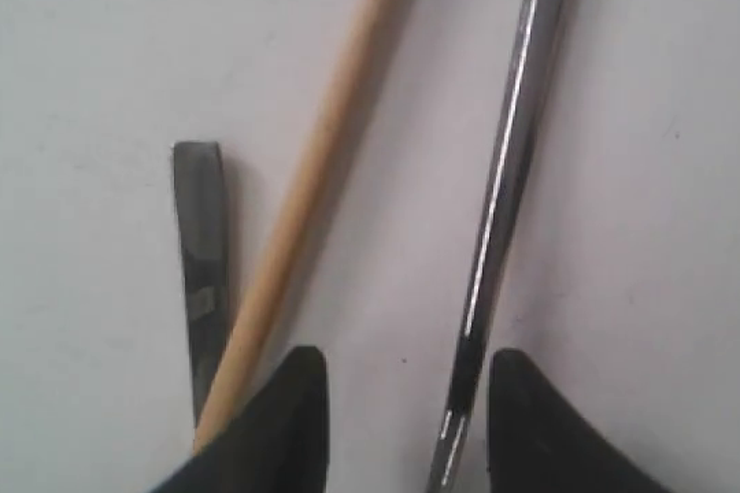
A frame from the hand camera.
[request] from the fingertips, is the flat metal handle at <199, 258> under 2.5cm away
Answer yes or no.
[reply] No
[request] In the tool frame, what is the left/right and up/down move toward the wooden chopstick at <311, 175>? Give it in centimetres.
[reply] 2cm to the left, then 4cm up
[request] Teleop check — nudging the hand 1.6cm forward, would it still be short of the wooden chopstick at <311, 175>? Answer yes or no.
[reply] Yes
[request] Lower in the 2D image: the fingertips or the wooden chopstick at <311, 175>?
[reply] The fingertips
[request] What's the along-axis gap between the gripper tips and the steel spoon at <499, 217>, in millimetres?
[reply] 31mm
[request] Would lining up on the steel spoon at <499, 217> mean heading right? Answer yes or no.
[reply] Yes
